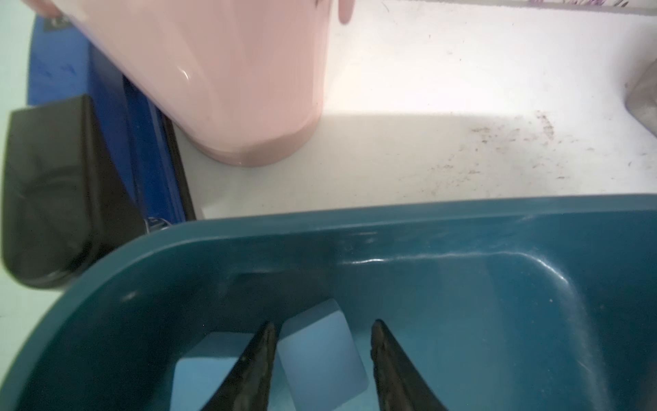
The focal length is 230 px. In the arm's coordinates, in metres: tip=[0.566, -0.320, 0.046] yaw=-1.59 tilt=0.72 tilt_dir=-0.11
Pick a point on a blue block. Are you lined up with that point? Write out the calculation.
Blue block: at (320, 363)
Where the gripper would land if lowered straight down: (325, 332)
Gap right in the image ≈ -0.003 m
Gap up in the image ≈ -0.011 m
Image right, in the arm's axes = (cos(yaw), sin(yaw)) = (cos(-1.59), sin(-1.59)) = (-0.019, -1.000)
Image up, in the arm's axes = (-sin(yaw), cos(yaw)) = (1.000, -0.019)
Move = gap right · image right + gap up · image up = -0.003 · (-0.019, -1.000) + (-0.011) · (1.000, -0.019) = (-0.011, 0.003) m
New position = tip + move = (0.566, -0.320) + (-0.011, 0.003) = (0.555, -0.317) m
Length of the move = √((-0.011)² + 0.003²) = 0.011 m
Lined up (within 0.02 m)? 0.011 < 0.02, so yes
